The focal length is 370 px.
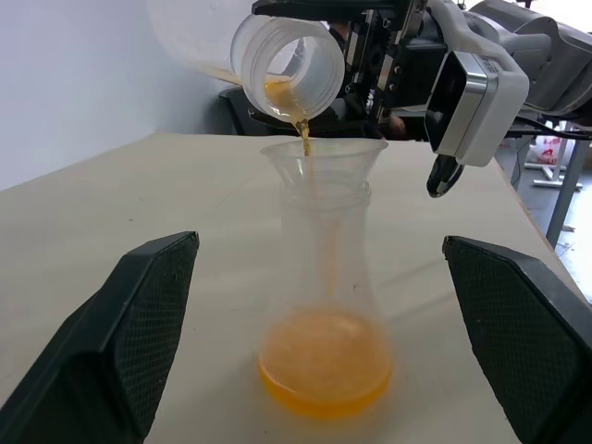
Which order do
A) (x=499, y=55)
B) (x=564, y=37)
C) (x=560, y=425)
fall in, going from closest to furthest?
(x=560, y=425) < (x=499, y=55) < (x=564, y=37)

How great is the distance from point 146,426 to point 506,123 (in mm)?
171

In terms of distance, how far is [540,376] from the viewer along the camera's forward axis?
2.49 inches

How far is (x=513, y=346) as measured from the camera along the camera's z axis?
0.230ft

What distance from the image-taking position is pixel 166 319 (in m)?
0.08

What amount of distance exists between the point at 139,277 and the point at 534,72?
0.28m

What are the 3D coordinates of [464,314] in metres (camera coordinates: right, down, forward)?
(0.043, 0.023, 0.091)

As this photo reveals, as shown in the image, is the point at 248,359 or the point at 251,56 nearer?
the point at 251,56

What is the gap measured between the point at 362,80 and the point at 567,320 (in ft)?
0.57

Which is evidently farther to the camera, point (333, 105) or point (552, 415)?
point (333, 105)

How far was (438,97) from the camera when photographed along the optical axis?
0.601 feet

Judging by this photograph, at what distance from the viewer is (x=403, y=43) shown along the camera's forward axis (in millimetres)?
181

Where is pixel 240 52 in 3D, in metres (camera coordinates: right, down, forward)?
(-0.026, -0.085, 0.179)

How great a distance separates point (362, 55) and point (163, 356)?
180 millimetres

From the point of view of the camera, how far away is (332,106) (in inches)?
8.55

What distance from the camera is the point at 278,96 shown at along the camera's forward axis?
0.20m

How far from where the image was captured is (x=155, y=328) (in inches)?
2.82

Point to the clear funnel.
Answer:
[325,157]
